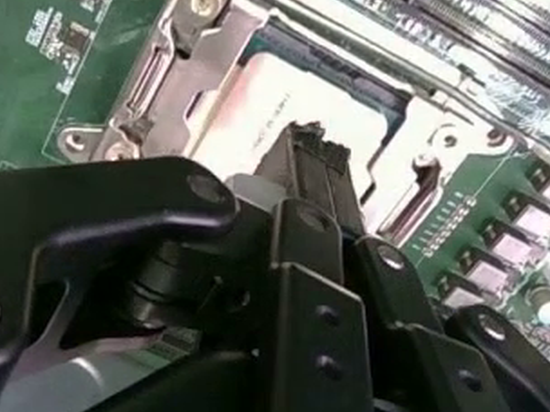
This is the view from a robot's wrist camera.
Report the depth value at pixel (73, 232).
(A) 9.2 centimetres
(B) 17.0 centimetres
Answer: (A)
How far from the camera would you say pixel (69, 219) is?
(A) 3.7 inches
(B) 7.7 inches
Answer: (A)
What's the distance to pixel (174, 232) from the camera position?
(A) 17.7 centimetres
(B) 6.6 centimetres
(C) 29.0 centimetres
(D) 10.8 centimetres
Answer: (D)
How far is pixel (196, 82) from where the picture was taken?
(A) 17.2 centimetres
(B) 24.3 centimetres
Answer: (A)
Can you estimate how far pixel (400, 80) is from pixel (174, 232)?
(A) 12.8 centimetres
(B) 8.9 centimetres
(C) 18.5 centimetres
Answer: (B)
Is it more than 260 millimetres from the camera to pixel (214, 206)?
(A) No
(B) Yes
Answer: (A)
